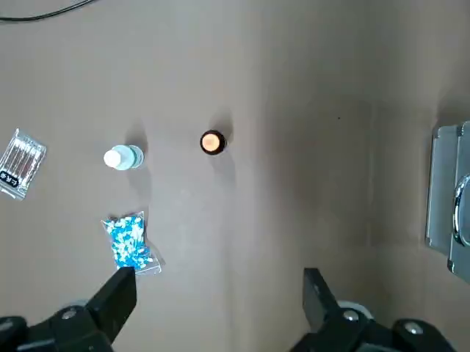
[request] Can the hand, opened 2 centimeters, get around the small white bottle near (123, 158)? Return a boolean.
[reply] False
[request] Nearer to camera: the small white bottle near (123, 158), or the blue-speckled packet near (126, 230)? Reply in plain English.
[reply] That would be the small white bottle.
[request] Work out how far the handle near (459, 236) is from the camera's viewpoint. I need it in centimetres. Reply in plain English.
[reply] Approximately 43 centimeters.
